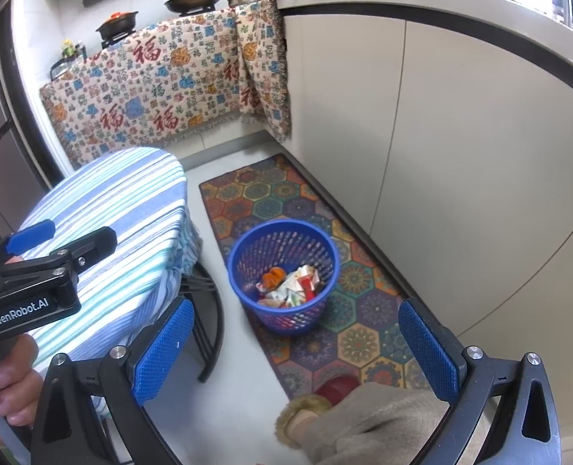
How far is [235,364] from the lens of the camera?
65.3cm

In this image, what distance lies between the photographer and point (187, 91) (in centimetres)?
92.5

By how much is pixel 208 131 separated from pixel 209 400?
118.2 centimetres

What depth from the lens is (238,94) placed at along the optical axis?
1.06 m

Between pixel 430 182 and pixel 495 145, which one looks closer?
pixel 495 145

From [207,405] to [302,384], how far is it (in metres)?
0.30

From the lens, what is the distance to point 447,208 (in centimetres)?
41.1

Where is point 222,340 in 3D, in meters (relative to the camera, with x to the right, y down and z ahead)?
(-0.203, 0.341, 0.703)

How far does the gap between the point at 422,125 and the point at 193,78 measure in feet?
3.24

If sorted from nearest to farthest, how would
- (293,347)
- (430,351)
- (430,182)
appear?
(430,351)
(430,182)
(293,347)

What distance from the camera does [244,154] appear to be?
4.315 feet

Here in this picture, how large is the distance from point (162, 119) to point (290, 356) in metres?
1.12

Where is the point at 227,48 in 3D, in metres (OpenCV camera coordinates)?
(-0.274, -0.831, 0.854)

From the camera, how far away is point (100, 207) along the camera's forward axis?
0.41 meters

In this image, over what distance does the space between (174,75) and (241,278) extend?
3.045 ft

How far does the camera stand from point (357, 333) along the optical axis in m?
0.66

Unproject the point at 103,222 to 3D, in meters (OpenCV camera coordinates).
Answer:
(-0.356, -0.017, 0.377)

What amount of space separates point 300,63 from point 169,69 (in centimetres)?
59.8

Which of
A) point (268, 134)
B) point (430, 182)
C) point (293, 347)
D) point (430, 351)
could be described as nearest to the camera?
point (430, 351)

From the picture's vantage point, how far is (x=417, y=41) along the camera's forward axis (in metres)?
0.29

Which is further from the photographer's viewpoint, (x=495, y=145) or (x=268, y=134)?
(x=268, y=134)

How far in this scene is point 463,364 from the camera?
0.174 feet

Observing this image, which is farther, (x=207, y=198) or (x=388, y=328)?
(x=207, y=198)
